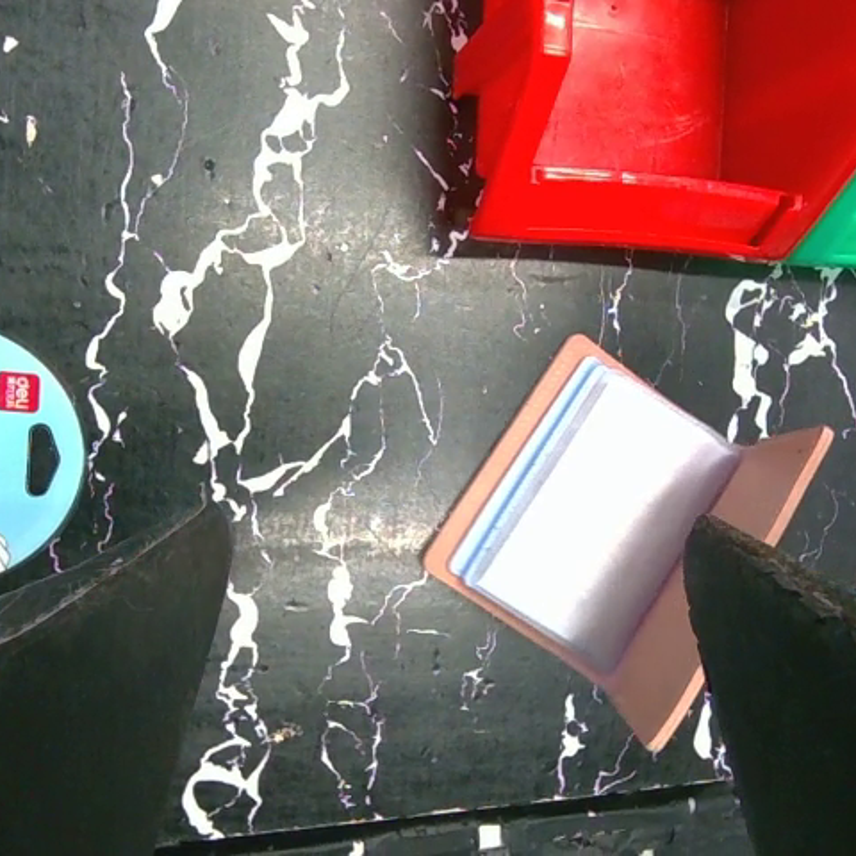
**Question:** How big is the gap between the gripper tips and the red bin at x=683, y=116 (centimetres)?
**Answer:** 21.7

